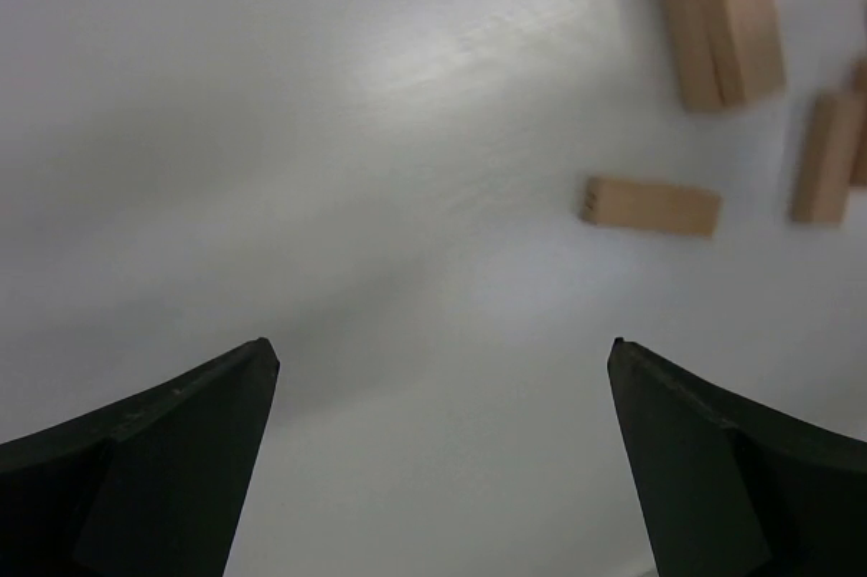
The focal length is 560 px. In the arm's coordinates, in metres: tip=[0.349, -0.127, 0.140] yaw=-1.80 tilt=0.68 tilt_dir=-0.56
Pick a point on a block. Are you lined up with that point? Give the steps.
Block: pixel (649, 205)
Spot straight below the gripper: (379, 262)
Error right in the image: about 0.141 m
Error up in the image: about 0.025 m
Image right, in the arm's axes = (cos(yaw), sin(yaw)) = (cos(-1.80), sin(-1.80)) = (-0.227, -0.974)
Image up, in the arm's axes = (-sin(yaw), cos(yaw)) = (0.974, -0.227)
Move = error right * image right + error up * image up = 0.141 * (-0.227, -0.974) + 0.025 * (0.974, -0.227) = (-0.008, -0.143) m
Target = tip + move = (0.349, -0.127) + (-0.008, -0.143) = (0.341, -0.270) m
Length of the move = sqrt((-0.008)^2 + (-0.143)^2) = 0.143 m
Lined up (within 0.02 m)? 0.143 >= 0.02, so no
